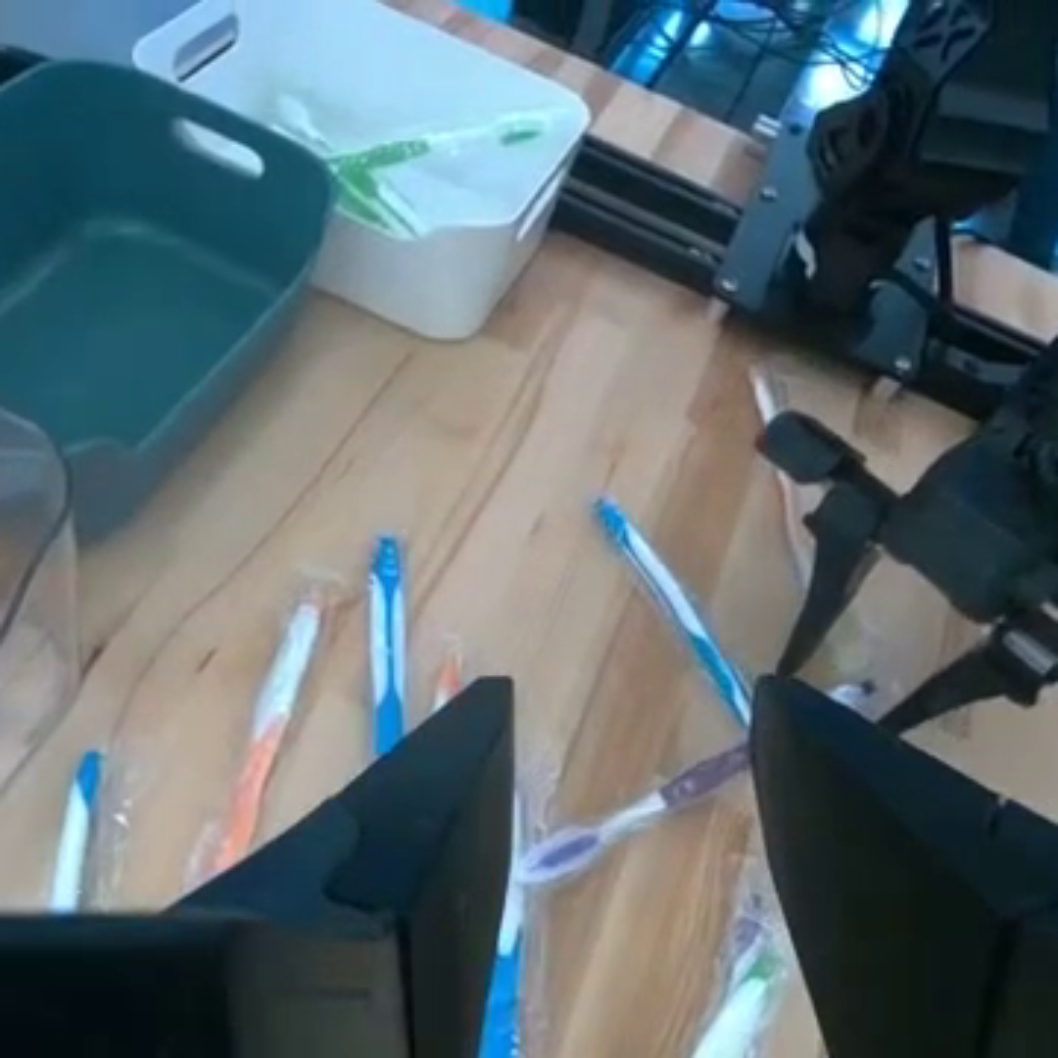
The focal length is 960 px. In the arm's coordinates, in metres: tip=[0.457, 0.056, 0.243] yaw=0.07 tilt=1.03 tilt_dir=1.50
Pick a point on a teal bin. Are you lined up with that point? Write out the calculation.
Teal bin: at (63, 254)
Going straight down, the gripper lands: below the image
Error right in the image: about -0.203 m
Error up in the image: about 0.333 m
Image right, in the arm's axes = (cos(yaw), sin(yaw)) = (cos(0.07), sin(0.07)) = (0.998, 0.070)
Image up, in the arm's axes = (-sin(yaw), cos(yaw)) = (-0.070, 0.998)
Move = error right * image right + error up * image up = -0.203 * (0.998, 0.070) + 0.333 * (-0.070, 0.998) = (-0.226, 0.318) m
New position = tip + move = (0.457, 0.056) + (-0.226, 0.318) = (0.231, 0.374) m
Length of the move = sqrt((-0.226)^2 + 0.318^2) = 0.390 m
Lined up (within 0.02 m)? 0.390 >= 0.02, so no
